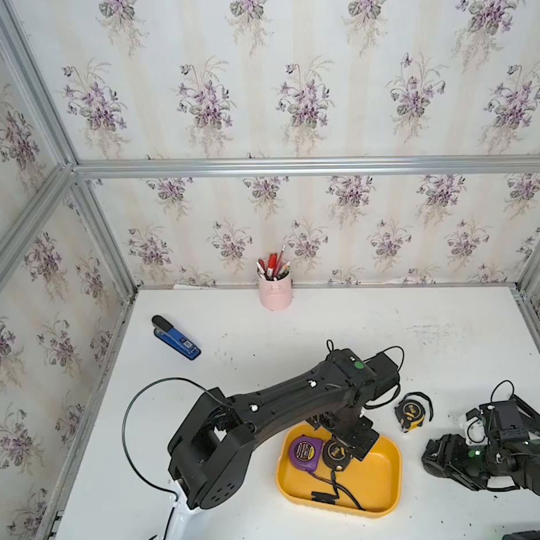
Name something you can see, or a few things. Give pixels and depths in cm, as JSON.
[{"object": "small yellow black tape measure", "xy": [410, 412], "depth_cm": 93.9}, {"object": "red pens in cup", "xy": [272, 269], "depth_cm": 113.3}, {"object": "pink pen holder cup", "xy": [274, 295], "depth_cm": 112.1}, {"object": "blue black stapler", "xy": [164, 331], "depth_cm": 106.8}]
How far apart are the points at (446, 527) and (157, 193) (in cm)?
99.7
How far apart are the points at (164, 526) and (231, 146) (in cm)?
78.9
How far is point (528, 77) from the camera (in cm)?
85.6
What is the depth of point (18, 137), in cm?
81.0
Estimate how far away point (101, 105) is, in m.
0.87
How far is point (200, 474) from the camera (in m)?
0.50
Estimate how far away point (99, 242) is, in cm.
109.9
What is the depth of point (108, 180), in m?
1.01
